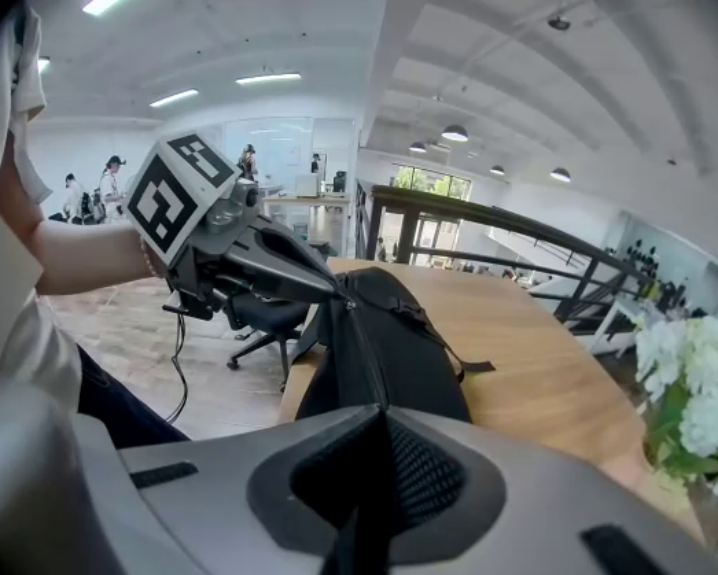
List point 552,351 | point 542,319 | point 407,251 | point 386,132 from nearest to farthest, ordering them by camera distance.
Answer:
point 552,351
point 542,319
point 407,251
point 386,132

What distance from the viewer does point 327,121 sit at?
389.9 centimetres

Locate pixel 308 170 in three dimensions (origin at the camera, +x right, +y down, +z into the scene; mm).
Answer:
(-1159, -2595, 4331)

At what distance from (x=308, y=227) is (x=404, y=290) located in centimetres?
403.0

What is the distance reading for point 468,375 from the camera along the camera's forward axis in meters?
0.323

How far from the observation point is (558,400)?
0.257 metres

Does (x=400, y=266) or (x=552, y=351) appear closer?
(x=552, y=351)

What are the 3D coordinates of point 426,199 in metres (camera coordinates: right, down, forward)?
(0.256, -0.348, 0.757)

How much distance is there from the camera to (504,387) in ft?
0.968

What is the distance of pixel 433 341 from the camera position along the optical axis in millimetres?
250

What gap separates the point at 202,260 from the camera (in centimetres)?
14.0

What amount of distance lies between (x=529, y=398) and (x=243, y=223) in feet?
1.615

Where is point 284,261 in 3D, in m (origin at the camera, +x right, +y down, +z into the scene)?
(-0.065, -0.023, 0.178)

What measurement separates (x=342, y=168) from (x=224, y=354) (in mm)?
4562

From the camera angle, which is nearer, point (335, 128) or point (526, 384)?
point (526, 384)

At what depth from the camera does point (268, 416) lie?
96.1cm

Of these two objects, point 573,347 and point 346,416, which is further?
point 573,347

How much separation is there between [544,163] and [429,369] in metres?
6.641

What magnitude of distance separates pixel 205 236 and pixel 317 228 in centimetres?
413.9

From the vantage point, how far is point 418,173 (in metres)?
5.064

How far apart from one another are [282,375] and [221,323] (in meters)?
0.816

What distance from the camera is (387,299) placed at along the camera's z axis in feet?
0.869

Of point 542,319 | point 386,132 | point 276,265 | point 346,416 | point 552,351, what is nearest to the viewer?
point 346,416
